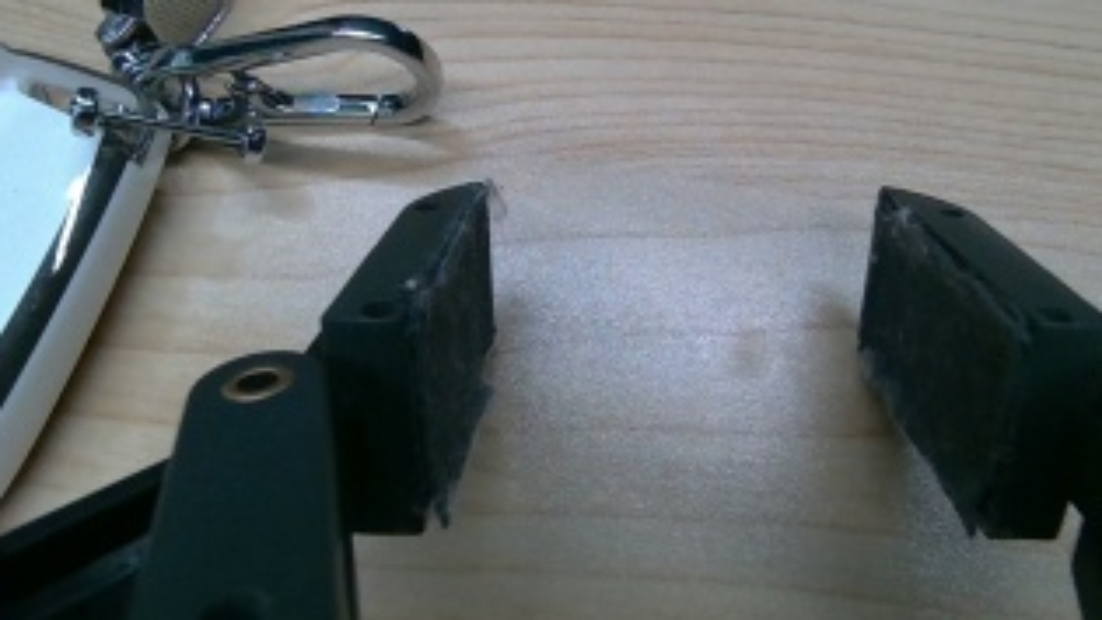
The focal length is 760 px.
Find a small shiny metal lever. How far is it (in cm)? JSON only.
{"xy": [225, 120], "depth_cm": 11.7}
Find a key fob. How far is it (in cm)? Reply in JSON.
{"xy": [15, 197], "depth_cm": 10.7}
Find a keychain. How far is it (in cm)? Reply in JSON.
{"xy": [22, 141], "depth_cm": 11.0}
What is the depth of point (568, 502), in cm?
9.9
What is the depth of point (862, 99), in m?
0.132
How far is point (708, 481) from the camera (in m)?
0.101
